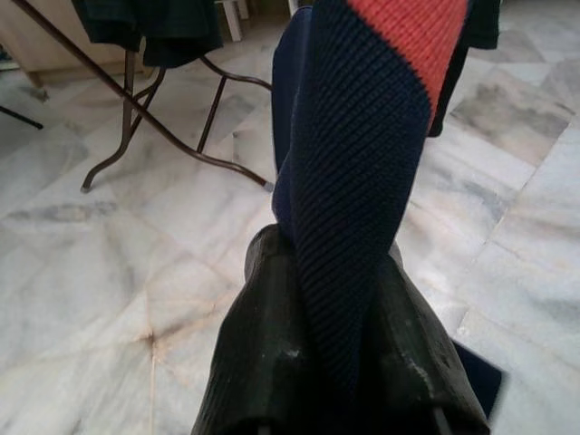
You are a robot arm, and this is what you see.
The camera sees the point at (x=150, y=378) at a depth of 76.4 cm.
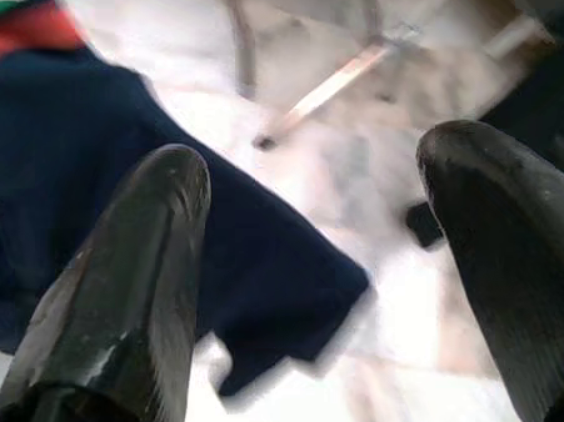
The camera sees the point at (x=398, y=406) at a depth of 98.3 cm.
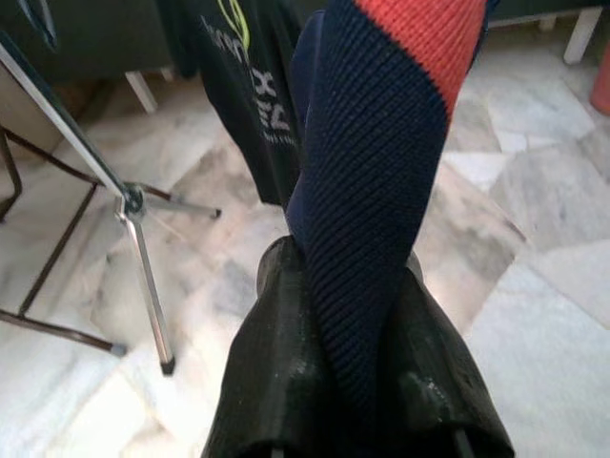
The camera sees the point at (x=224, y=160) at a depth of 122.5 cm.
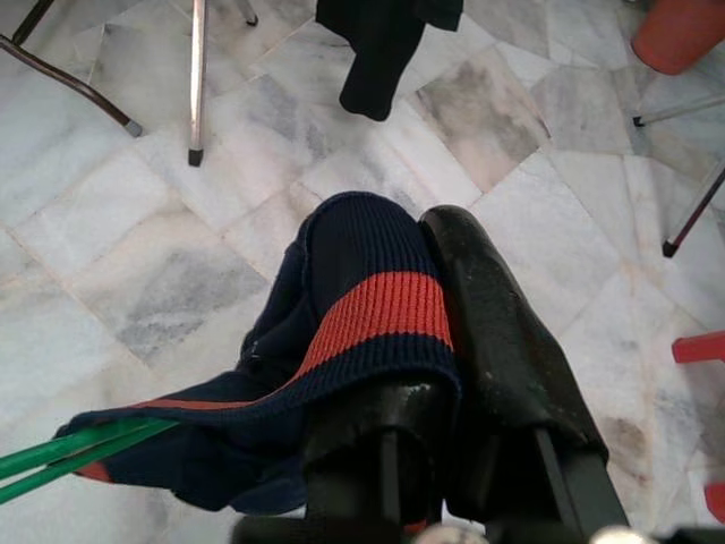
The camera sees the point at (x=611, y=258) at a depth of 100.9 cm.
